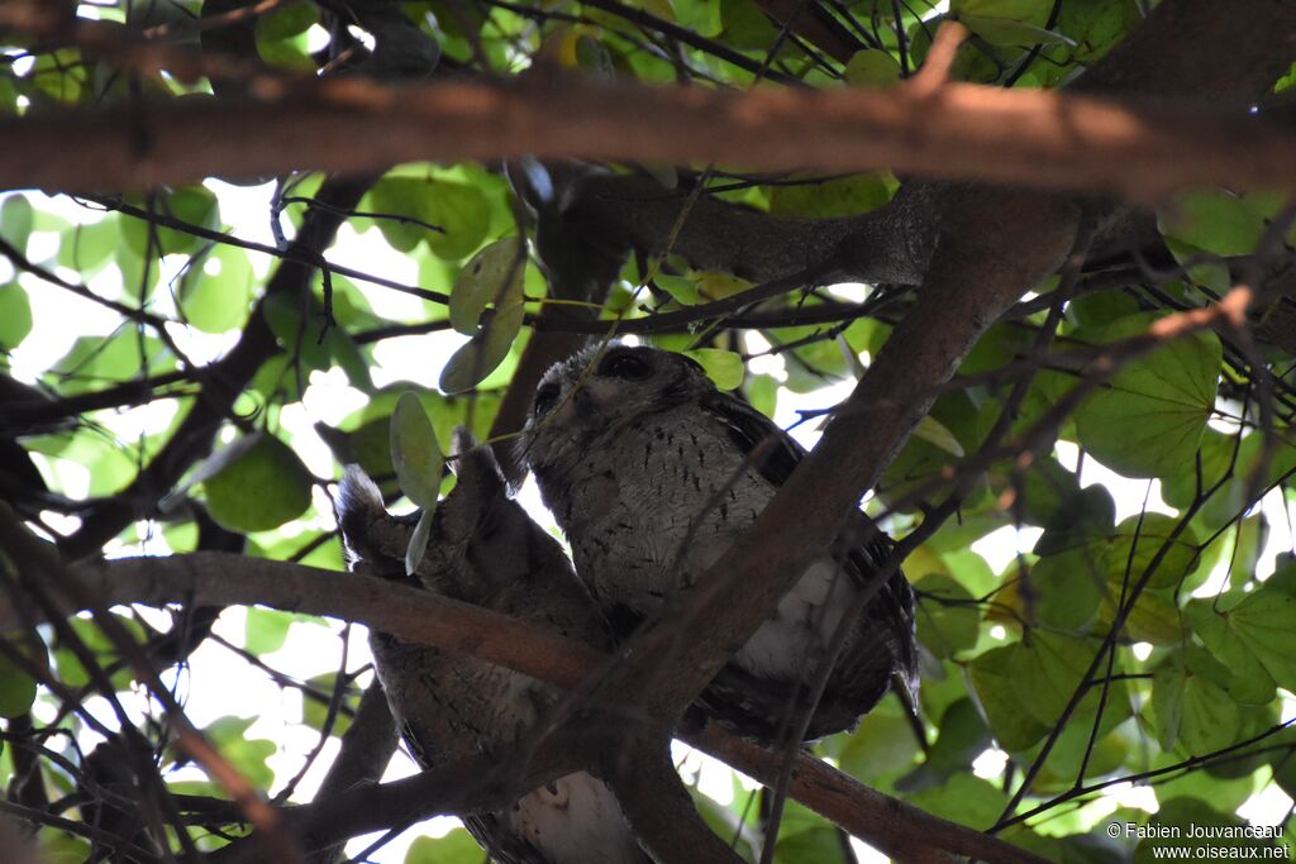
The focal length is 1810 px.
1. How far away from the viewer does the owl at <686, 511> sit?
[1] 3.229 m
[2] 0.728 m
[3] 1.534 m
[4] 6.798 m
2
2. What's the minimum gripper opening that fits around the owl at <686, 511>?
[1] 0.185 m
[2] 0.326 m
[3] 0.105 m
3
